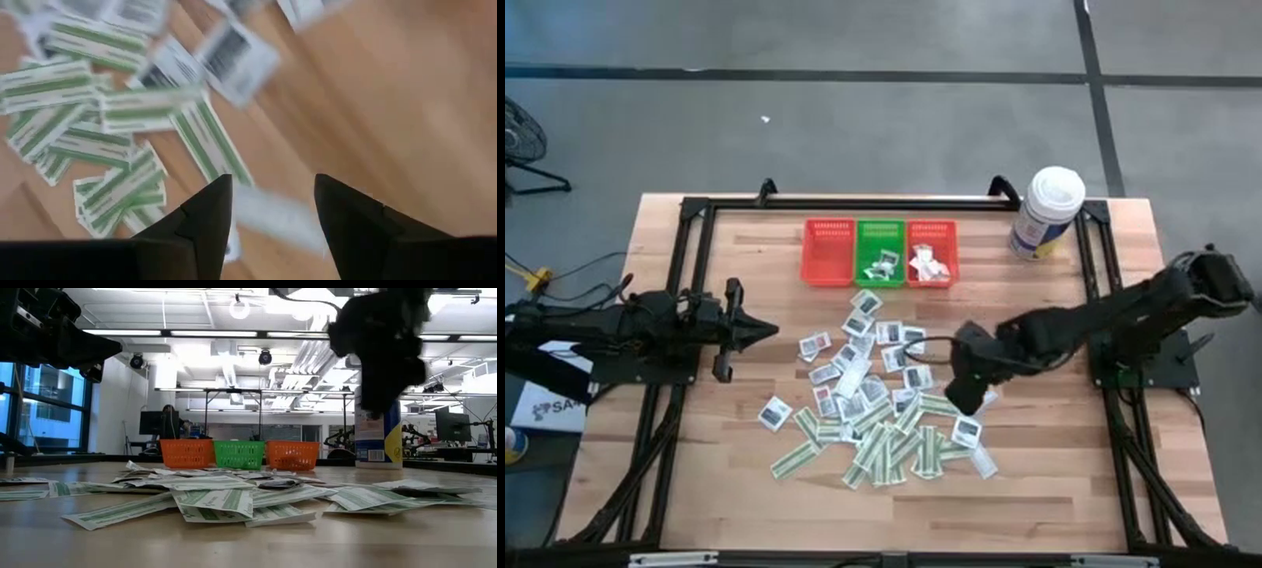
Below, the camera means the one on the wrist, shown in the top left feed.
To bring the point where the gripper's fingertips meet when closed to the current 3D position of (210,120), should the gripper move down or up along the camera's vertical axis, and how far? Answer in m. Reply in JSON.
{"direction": "up", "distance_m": 0.035}

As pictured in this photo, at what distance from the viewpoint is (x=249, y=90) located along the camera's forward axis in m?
0.194

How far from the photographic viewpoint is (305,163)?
192mm

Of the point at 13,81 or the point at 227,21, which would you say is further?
the point at 13,81

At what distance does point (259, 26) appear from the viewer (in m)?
0.190

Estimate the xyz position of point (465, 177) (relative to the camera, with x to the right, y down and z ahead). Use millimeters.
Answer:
(148, 25, 174)

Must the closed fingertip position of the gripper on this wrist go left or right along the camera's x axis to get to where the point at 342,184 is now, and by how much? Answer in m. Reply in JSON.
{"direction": "right", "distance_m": 0.023}

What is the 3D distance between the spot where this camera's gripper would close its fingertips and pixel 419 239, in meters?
0.063

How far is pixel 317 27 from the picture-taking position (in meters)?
0.183

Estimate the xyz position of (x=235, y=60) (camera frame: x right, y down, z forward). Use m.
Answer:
(-0.014, -0.062, 0.195)

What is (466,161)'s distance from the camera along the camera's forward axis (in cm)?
17.3

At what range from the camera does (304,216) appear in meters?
0.195

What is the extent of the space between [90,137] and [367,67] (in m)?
0.234

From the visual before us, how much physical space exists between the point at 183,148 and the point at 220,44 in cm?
8.8

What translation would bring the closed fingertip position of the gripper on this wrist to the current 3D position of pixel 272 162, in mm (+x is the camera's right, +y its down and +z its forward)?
(5, -2, 86)

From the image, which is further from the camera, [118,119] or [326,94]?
[118,119]

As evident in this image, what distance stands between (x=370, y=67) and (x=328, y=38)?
1.43 inches

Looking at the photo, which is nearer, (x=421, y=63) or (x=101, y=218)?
(x=421, y=63)

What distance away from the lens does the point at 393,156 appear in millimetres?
181

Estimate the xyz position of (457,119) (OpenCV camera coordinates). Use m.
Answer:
(0.141, -0.015, 0.172)

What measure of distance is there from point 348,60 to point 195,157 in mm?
138

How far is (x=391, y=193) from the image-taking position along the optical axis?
0.183 metres

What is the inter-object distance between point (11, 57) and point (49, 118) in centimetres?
6.9

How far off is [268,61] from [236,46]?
0.027m

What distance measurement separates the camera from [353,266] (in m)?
0.074
